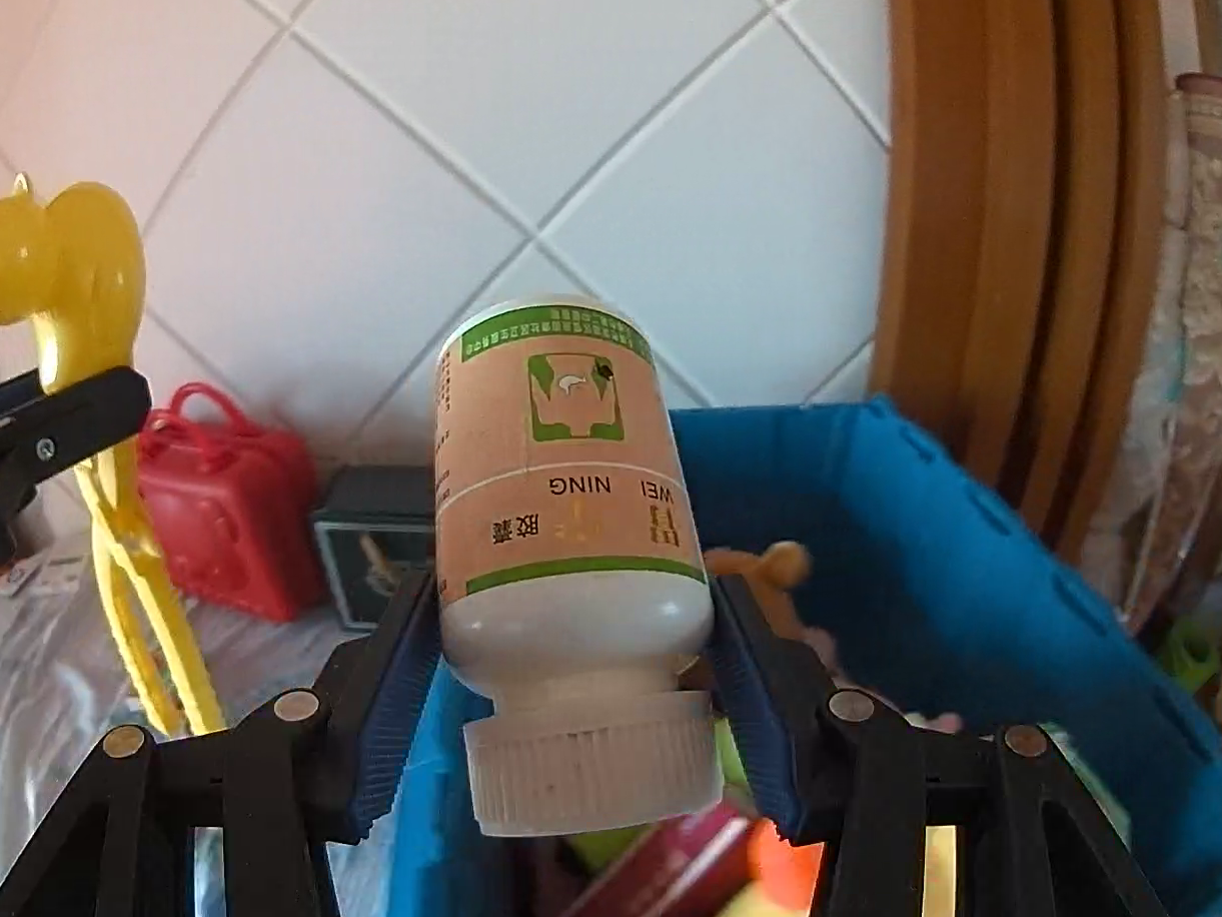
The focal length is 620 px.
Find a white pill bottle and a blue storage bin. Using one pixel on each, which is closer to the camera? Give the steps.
White pill bottle: at (570, 502), depth: about 9.2 cm
Blue storage bin: at (917, 531), depth: about 47.7 cm
Compare the depths: 9.2 < 47.7
Answer: white pill bottle
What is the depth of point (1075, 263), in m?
0.585
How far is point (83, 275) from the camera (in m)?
0.108
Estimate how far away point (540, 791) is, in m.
0.080
